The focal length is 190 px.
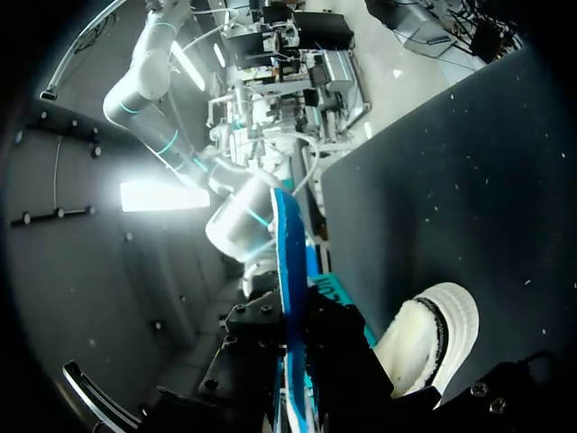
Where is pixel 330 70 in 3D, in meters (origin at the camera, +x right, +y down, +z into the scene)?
(0.310, -1.418, 1.327)

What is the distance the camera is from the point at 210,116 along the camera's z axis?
175.2 cm

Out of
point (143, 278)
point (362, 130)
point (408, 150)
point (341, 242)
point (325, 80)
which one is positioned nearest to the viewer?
point (408, 150)

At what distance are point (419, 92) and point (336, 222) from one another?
996 millimetres

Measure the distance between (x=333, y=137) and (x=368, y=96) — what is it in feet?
4.132

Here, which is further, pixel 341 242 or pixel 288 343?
pixel 341 242

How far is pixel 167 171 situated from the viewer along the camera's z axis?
3242 millimetres

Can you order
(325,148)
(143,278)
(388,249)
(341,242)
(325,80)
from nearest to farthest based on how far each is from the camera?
(388,249) < (341,242) < (325,148) < (325,80) < (143,278)

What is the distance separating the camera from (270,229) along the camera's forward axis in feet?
1.213

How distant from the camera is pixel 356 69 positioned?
1.320 meters

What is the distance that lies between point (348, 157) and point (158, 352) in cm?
366.8

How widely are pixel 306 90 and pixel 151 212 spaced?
9.938ft

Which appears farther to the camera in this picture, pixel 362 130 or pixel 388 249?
pixel 362 130

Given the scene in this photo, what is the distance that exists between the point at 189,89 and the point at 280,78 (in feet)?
13.786

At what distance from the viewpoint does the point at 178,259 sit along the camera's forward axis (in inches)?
144.63

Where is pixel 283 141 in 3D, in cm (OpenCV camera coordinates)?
(-35.9, -220.7, 476.4)

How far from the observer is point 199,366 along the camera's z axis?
234.0cm

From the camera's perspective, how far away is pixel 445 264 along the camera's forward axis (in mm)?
133

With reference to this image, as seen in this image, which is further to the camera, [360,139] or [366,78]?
[360,139]

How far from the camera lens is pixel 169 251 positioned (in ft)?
10.884

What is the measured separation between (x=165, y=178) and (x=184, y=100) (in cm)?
255.7

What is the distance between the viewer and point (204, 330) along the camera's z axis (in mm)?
3514

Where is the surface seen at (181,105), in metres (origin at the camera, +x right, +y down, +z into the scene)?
(-3.085, -3.173, 3.664)
